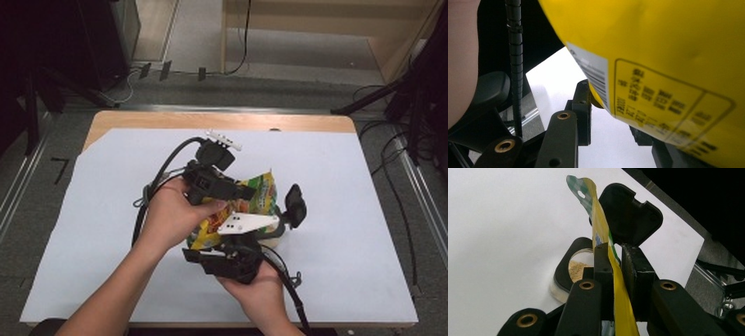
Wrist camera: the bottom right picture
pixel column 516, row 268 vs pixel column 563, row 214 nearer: pixel column 516, row 268
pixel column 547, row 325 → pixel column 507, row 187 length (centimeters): 32.2
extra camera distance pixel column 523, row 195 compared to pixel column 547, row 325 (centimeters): 25.9
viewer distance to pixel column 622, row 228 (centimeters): 21.5
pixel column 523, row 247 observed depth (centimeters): 28.5
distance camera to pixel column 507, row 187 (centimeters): 31.5
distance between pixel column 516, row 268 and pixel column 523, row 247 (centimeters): 3.7
